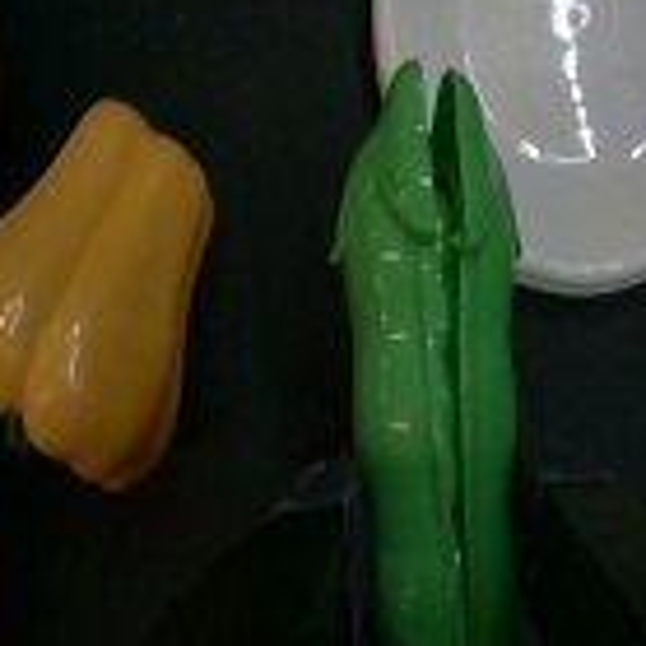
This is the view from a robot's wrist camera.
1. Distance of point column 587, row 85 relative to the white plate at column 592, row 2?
1.6 centimeters
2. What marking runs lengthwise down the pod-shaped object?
A long split or seam
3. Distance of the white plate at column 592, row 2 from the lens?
18.3 centimeters
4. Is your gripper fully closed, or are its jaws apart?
Jaws apart, with a green object between them
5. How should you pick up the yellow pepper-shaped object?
Grip its sides gently, as it may slip
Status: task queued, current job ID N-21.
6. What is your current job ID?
N-21
